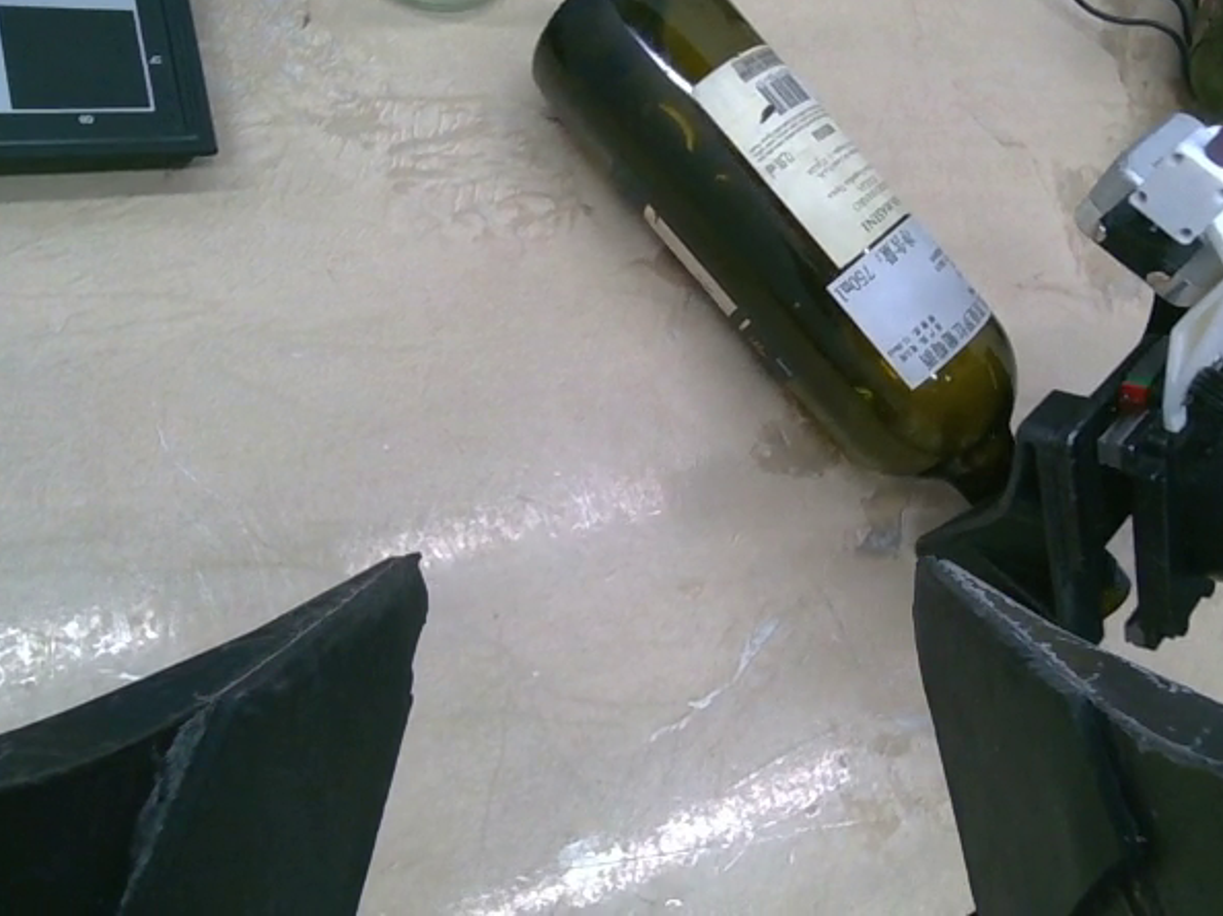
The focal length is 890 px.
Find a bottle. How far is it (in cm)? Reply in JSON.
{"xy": [826, 272], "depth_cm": 29.9}
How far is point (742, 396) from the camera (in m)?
0.347
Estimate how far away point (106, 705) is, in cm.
8.7
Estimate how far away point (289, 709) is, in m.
0.098
